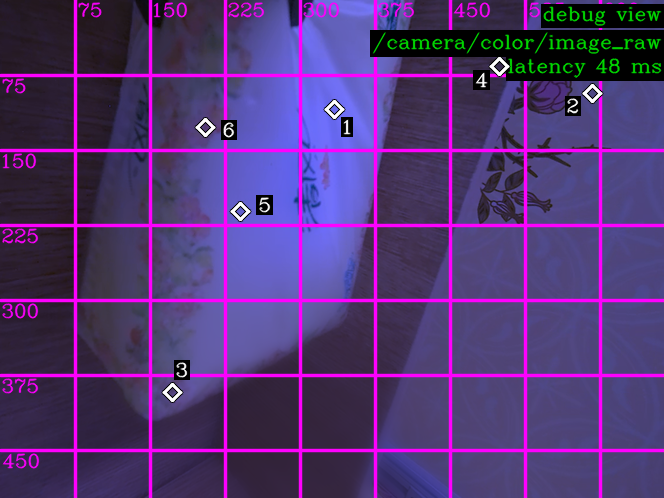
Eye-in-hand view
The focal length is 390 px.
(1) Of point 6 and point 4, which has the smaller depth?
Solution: point 6
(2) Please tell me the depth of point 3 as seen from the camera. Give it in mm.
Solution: 88 mm
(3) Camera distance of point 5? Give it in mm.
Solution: 87 mm
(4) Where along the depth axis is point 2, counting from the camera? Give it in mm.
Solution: 557 mm
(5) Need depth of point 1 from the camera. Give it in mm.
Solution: 105 mm
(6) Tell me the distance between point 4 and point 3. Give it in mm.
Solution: 124 mm
